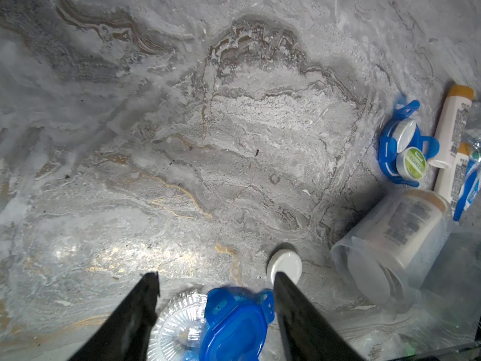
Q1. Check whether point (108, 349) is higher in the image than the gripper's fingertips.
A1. No.

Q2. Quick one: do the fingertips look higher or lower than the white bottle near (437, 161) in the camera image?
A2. In the camera image, the fingertips appear lower than the white bottle near (437, 161).

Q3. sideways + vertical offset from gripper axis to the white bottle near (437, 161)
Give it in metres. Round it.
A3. Move the gripper 0.35 metres to the right and 0.04 metres down.

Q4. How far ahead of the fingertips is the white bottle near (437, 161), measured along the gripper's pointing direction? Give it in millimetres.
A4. Approximately 225 millimetres.

